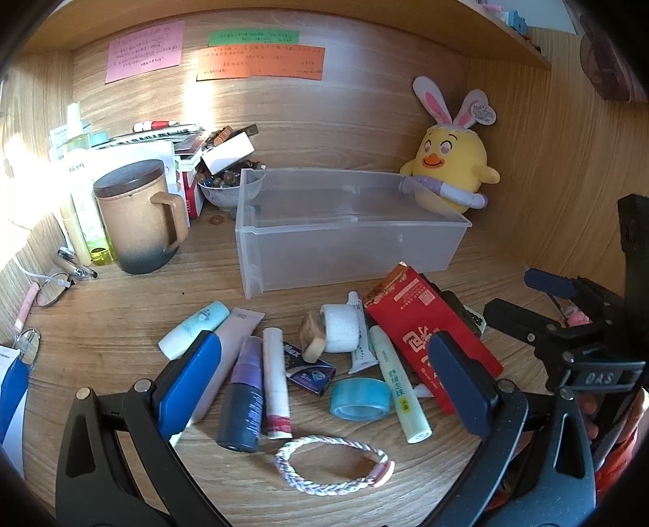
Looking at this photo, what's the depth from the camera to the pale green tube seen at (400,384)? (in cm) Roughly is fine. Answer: 15 cm.
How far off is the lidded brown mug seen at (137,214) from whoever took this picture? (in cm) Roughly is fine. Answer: 19 cm.
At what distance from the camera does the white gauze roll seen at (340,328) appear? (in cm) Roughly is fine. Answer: 18 cm.
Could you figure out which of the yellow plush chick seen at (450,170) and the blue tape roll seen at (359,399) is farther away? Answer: The yellow plush chick.
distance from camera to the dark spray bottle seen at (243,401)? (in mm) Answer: 132 mm.
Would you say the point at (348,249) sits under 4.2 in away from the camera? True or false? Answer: False.
